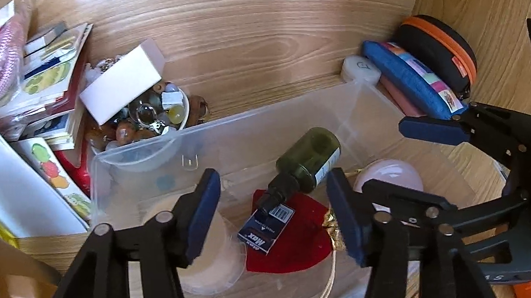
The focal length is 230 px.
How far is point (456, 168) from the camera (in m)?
0.236
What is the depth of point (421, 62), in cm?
29.9
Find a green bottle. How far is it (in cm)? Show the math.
Position in the image: (304, 166)
Edge pixels: (281, 155), (313, 189)
Apparent size = √((313 − 281)² + (189 − 155)²) = 47 px
True size ≈ 3.9 cm
Depth = focal length × true size / apparent size = 230 × 3.9 / 47 = 19.1 cm
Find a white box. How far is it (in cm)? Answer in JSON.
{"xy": [138, 69], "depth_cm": 14.8}
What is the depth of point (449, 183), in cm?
21.9
